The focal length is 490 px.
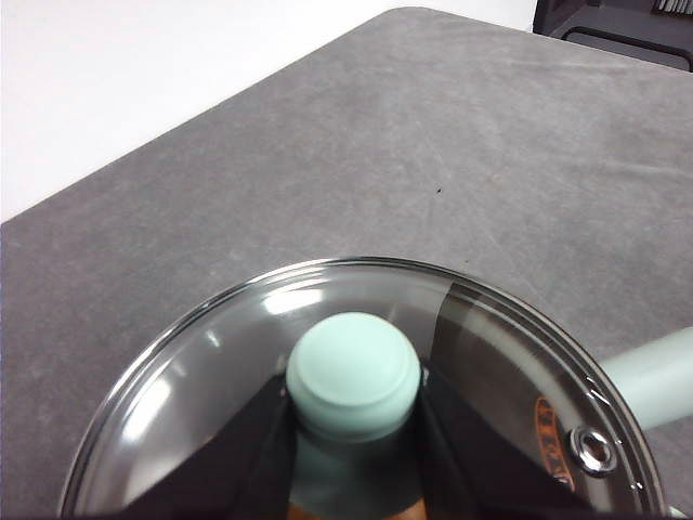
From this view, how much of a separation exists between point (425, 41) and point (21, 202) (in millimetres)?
511

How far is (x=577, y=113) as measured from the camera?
531 mm

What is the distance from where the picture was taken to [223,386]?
0.161m

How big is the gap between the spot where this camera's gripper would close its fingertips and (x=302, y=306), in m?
0.062

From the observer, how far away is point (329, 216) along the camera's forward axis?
0.428 metres

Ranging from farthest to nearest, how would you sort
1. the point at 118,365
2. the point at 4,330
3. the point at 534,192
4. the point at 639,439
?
the point at 534,192, the point at 4,330, the point at 118,365, the point at 639,439

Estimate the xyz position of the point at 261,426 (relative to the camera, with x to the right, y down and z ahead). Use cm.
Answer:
(-1.7, 3.0, 8.9)

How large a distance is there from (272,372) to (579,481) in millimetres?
95

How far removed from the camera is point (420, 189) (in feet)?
1.477

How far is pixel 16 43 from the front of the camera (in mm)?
387

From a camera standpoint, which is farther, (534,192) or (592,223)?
(534,192)

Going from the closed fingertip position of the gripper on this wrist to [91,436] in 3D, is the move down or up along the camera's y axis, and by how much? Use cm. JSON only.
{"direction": "down", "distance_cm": 2.0}

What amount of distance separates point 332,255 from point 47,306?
21.6 centimetres

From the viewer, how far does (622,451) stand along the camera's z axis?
13.5 cm

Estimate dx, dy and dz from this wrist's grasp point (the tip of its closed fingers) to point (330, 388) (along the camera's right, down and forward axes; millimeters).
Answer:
(-6, -3, -19)

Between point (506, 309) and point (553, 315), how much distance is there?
0.203m

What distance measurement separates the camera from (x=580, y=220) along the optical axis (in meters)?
0.415

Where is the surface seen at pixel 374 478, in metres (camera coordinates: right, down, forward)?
(0.004, 0.048, 0.109)

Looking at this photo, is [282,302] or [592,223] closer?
[282,302]

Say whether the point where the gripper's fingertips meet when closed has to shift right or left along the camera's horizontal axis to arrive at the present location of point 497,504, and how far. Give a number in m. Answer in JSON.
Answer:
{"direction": "right", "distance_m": 0.019}

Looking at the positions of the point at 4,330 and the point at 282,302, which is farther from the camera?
the point at 4,330

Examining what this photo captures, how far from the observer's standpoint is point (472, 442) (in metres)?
0.083

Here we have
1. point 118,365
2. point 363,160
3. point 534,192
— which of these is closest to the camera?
point 118,365

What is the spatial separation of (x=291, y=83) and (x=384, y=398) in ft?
1.814

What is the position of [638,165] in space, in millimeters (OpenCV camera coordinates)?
(267, -90, 466)

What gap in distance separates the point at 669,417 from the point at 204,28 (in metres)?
0.520

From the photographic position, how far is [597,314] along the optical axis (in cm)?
34.9
